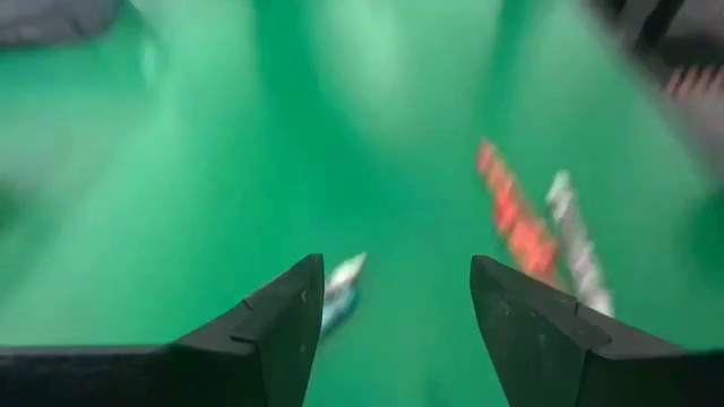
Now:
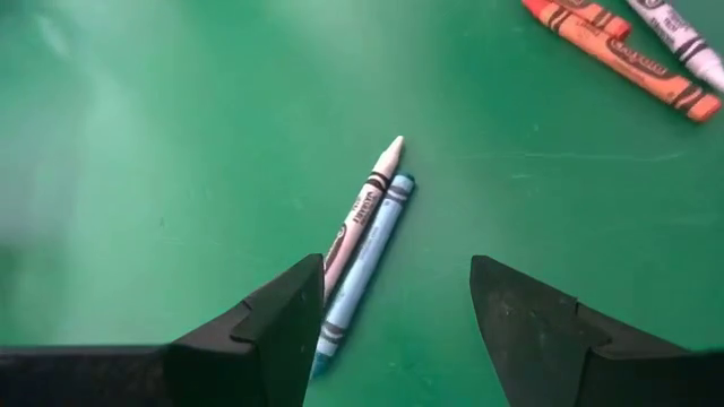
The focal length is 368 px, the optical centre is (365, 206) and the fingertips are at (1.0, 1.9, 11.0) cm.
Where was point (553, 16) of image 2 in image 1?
[506, 228]
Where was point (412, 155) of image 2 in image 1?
[368, 273]
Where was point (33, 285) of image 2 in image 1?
[12, 247]
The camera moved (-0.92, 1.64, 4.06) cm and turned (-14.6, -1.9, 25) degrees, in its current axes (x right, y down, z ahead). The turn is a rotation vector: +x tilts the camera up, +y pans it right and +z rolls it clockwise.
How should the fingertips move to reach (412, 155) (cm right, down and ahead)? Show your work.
Match in image 1: (368, 273)
Lens distortion: small
Corrected for the turn = (368, 273) rotated by (14.6, 1.9, -25) degrees = (387, 171)
Disparity in x = 387 - 412 = -25 px
Pixels from centre = 387 - 365 = 22 px
Depth = (focal length * move right - pixels from centre * move ahead) / disparity = (368 * (-0.92) - 22 * 4.06) / (-25) = (-338.56 - 89.32) / (-25) = -427.88 / (-25) = 17.1 cm
Right of the camera = (x - centre x) * depth / focal length = (412 - 365) * 17.1 / 368 = 2.2 cm
Down from the camera = (y - centre y) * depth / focal length = (155 - 206) * 17.1 / 368 = -2.4 cm
Offset = (right, down, depth) - fingertips = (2.2, -2.4, 17.1) - (1.0, 1.9, 11.0) = (1.2, -4.3, 6.1) cm
If I closed now, would that point be between the fingertips? no
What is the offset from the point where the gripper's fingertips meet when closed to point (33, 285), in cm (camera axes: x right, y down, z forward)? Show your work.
Match in image 1: (12, 247)
Lens distortion: small
Corrected for the turn = (12, 247) rotated by (14.6, 1.9, -25) degrees = (76, 289)
Disparity in x = 76 - 33 = 43 px
Pixels from centre = 76 - 365 = -289 px
Depth = (focal length * move right - pixels from centre * move ahead) / disparity = (368 * (-0.92) - (-289) * 4.06) / 43 = (-338.56 - (-1173.34)) / 43 = 834.78 / 43 = 19.4 cm
Right of the camera: about -17.8 cm
Down from the camera: about 4.2 cm
Offset = (right, down, depth) - fingertips = (-17.8, 4.2, 19.4) - (1.0, 1.9, 11.0) = (-18.8, 2.3, 8.4) cm
If I closed now, would that point be between the fingertips? no
